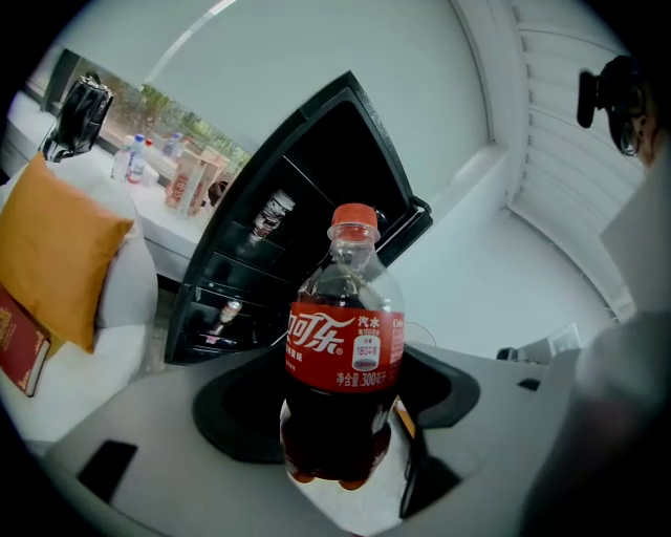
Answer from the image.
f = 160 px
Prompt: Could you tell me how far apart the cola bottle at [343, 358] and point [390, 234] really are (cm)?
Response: My estimate is 40.7 centimetres.

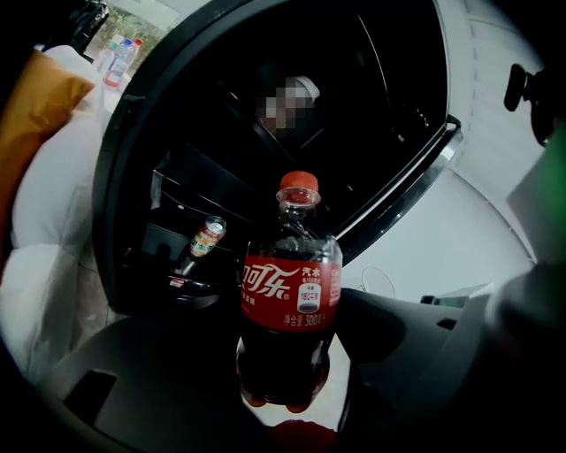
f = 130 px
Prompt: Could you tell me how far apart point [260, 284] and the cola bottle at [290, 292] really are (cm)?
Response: My estimate is 2.0 centimetres.

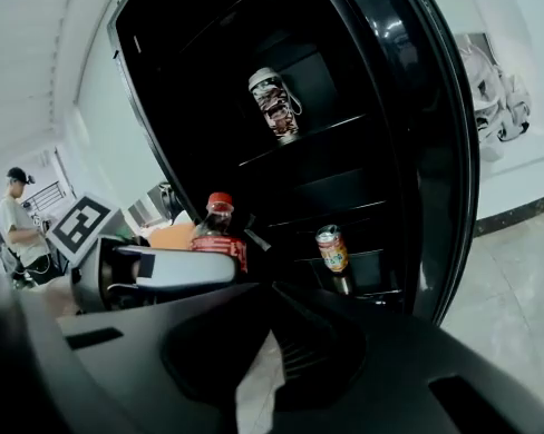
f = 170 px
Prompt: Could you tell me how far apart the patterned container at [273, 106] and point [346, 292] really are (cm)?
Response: My estimate is 49.0 centimetres.

